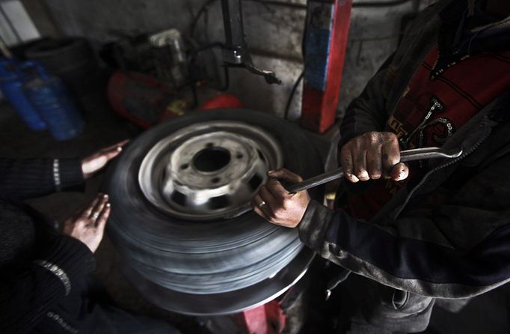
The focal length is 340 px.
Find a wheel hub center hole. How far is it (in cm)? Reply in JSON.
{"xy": [212, 159], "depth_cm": 99.9}
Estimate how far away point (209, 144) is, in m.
0.984
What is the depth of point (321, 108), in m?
1.428
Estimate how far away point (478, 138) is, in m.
0.610
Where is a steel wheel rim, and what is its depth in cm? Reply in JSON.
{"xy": [209, 168], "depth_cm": 97.0}
